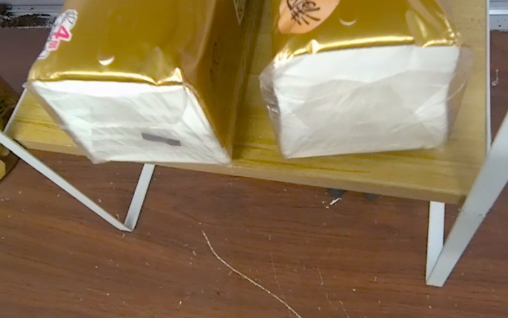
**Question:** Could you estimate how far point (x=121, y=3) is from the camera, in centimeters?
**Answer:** About 19.2 cm

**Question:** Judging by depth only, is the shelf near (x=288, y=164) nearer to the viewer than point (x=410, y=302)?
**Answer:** Yes

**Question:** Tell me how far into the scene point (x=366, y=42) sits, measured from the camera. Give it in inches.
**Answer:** About 6.2 in

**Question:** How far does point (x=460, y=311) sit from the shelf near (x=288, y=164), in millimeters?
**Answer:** About 211 mm

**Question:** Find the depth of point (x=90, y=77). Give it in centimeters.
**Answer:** About 18.2 cm

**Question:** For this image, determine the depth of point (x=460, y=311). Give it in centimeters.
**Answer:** About 33.3 cm

